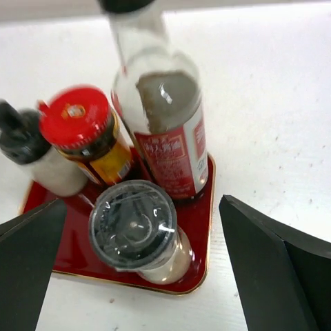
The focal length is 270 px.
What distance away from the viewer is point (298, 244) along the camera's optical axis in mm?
80

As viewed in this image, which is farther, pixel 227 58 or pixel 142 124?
pixel 227 58

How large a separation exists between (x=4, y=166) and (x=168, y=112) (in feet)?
1.092

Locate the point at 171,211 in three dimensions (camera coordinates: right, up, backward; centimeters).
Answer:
(0.4, -3.1, -18.4)

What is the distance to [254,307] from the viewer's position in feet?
0.334

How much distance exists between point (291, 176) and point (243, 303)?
0.789ft

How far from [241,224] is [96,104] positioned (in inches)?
6.73

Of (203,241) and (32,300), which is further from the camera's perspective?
(203,241)

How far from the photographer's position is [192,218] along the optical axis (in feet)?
1.017

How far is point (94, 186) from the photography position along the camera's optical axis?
13.91 inches

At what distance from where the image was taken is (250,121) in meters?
0.364

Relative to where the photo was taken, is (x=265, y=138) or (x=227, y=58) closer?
(x=265, y=138)

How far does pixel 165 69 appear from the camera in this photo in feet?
0.566

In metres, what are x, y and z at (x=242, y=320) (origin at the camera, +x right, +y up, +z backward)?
(0.074, -0.149, -0.261)

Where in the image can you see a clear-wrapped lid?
(134, 223)

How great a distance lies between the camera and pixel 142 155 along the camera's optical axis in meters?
0.232

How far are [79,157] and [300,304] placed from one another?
21.5 cm

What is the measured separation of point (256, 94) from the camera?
383 mm
